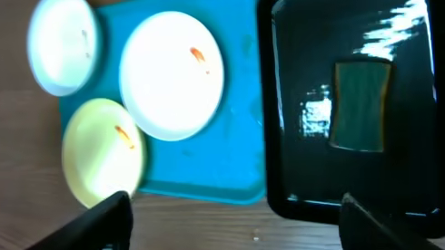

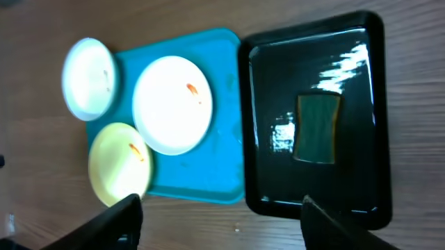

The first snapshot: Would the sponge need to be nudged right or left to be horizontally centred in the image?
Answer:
Left.
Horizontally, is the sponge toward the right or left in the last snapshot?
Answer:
Right.
